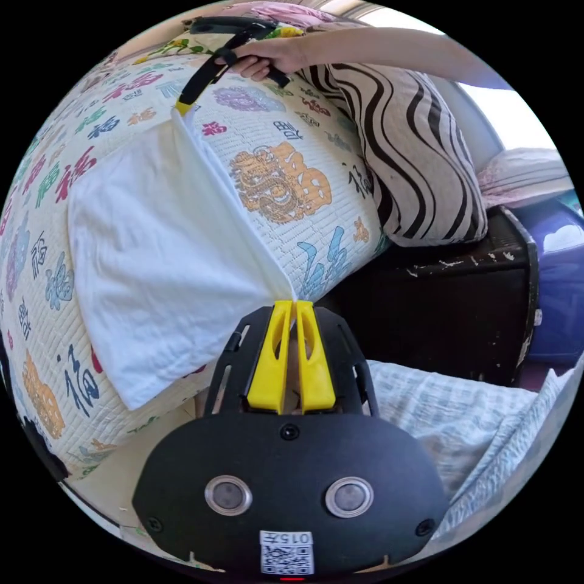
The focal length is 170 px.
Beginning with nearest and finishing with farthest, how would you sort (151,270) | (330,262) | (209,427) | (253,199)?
(209,427), (151,270), (253,199), (330,262)

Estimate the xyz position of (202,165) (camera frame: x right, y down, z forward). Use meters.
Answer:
(-0.131, -0.189, 0.177)

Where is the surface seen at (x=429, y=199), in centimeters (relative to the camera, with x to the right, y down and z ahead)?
(27.9, -20.5, 25.0)

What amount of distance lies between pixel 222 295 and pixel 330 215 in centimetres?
22.7

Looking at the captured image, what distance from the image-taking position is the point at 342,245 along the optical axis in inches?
11.83

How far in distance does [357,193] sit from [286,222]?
21.5 cm

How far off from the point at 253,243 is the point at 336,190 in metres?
0.21

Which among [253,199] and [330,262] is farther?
[330,262]

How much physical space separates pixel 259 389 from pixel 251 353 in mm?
20

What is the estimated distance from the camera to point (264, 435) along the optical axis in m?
0.04

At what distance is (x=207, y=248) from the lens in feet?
0.61

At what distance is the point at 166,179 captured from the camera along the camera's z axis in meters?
0.16

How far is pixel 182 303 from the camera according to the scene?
0.564 ft

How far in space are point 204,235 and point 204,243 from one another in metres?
0.01

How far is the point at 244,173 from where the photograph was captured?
0.682ft

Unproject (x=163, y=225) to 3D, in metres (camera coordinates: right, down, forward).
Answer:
(-0.159, -0.088, 0.159)

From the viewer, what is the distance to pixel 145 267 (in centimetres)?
15.0

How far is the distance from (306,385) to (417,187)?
405 mm

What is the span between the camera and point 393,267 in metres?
0.39

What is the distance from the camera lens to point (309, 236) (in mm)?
258

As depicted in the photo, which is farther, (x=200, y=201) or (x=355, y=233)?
(x=355, y=233)

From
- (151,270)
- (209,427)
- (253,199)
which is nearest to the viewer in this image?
(209,427)
